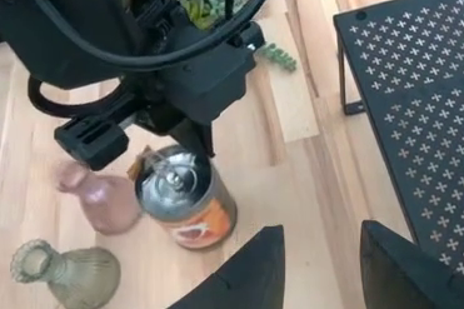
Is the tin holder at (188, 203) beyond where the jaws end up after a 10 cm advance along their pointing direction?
Yes.
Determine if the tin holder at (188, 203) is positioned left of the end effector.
Yes.
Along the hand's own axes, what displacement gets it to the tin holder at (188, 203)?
9.6 cm left; 9.5 cm down; 21.9 cm forward.
